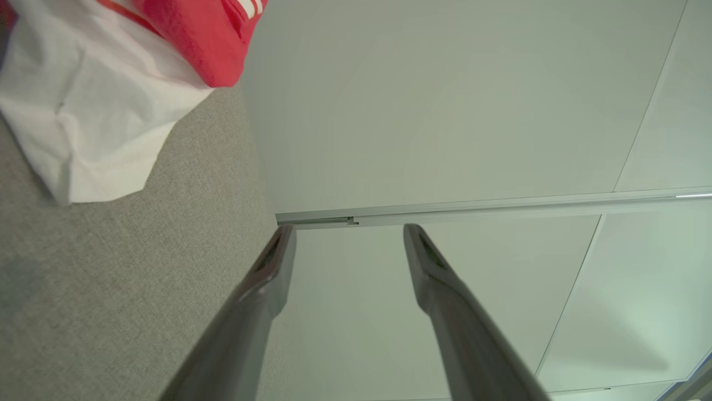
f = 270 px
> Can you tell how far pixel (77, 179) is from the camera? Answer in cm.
roughly 12.5 cm
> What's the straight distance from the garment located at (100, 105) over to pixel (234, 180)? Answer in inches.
roughly 7.2 in
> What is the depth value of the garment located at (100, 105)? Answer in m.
roughly 0.120 m
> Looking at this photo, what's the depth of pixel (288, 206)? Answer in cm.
roughly 79.5 cm
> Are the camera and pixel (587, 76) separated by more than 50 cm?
yep
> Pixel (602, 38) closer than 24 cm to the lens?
nope
